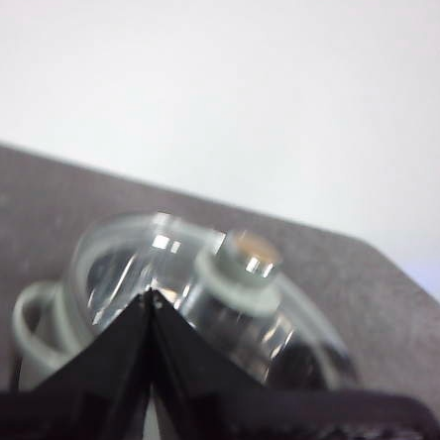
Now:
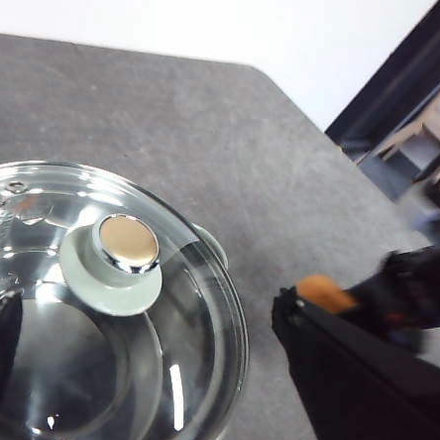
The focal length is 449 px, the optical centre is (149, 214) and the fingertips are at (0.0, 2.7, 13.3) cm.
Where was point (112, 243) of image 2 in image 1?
[244, 249]
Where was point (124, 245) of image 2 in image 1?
[253, 249]
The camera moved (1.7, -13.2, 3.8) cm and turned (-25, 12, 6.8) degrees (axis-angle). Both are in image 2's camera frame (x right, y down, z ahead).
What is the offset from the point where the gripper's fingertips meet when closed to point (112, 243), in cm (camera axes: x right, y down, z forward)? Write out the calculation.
Match in image 1: (244, 249)
Lens distortion: small
With the camera's turn undone = (244, 249) rotated by (25, -12, -6.8) degrees = (142, 40)
Disparity in y = 40 − 243 = -203 px
Pixels from centre = 40 − 214 = -174 px
Depth = (focal length × move down − pixels from centre × move ahead) / disparity = (449 × (-13.2) − (-174) × 3.8) / (-203) = (-5926.8 − (-661.2)) / (-203) = -5265.6 / (-203) = 25.9 cm
Right of the camera = (x − centre x) × depth / focal length = (112 − 149) × 25.9 / 449 = -2.1 cm
Down from the camera = (y − centre y) × depth / focal length = (243 − 214) × 25.9 / 449 = 1.7 cm
Offset = (right, down, depth) − fingertips = (-2.1, 1.7, 25.9) − (0.0, 2.7, 13.3) = (-2.1, -1.0, 12.6) cm
Between the fingers? no
